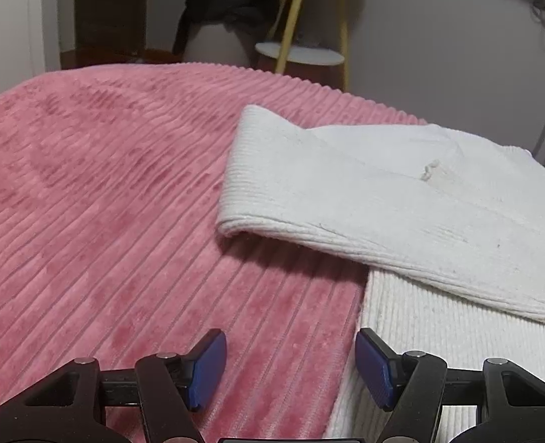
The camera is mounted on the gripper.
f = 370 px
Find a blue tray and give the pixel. I can't spot any blue tray.
For the spot at (110, 13) and the spot at (529, 282), which is farther from the camera? the spot at (110, 13)
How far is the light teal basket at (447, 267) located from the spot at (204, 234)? This image doesn't seem to have a light teal basket in it.
How far is the spot at (127, 165) from me, looking through this camera? ~255 mm
